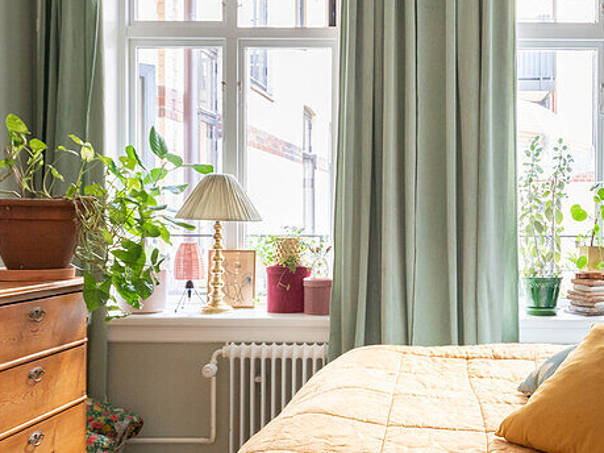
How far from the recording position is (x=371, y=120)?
3.42 metres

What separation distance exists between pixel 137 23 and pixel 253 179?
33.9 inches

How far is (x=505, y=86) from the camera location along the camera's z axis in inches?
131

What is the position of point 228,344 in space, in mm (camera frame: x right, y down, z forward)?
(-283, 468, 3524)

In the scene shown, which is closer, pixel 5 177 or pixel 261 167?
pixel 5 177

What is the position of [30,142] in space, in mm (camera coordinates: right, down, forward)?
(-906, -282, 3130)

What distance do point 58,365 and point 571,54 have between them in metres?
2.45

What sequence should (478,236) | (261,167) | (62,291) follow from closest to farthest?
(62,291) → (478,236) → (261,167)

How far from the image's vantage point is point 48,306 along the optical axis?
267 centimetres

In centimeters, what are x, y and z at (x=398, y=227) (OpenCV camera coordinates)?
(38, 0, 338)

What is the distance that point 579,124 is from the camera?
371 cm

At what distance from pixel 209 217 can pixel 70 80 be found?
78 cm

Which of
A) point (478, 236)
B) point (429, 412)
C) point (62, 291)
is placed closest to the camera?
point (429, 412)

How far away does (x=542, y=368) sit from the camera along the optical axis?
2.04m

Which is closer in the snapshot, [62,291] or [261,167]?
[62,291]

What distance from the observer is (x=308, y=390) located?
7.25ft

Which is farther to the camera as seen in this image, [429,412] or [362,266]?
[362,266]

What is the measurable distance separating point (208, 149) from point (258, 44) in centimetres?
51

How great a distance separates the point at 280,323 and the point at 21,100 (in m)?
1.35

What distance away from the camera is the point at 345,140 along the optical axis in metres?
3.42

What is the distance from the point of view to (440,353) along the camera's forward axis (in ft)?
8.61

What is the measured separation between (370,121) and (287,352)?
0.96m

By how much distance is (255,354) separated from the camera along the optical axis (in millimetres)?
3466
